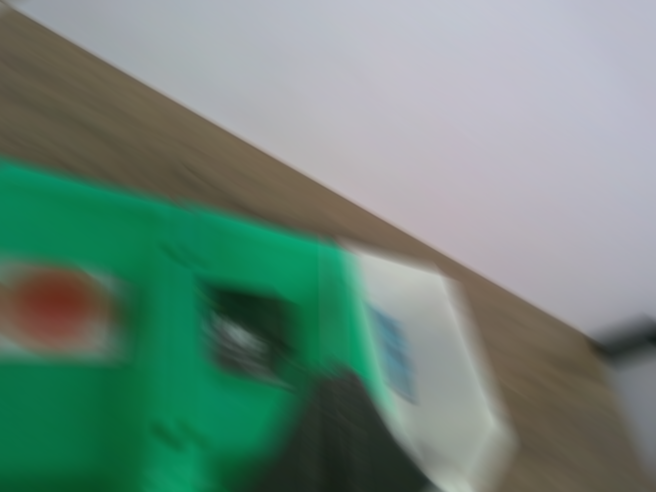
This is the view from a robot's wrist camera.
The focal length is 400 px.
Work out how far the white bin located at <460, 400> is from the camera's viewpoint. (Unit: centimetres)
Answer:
32.7
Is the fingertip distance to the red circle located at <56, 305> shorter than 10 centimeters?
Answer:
no
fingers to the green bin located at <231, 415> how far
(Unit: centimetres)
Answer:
19.1
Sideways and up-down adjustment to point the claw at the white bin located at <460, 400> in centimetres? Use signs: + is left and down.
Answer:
-10.4, +17.8
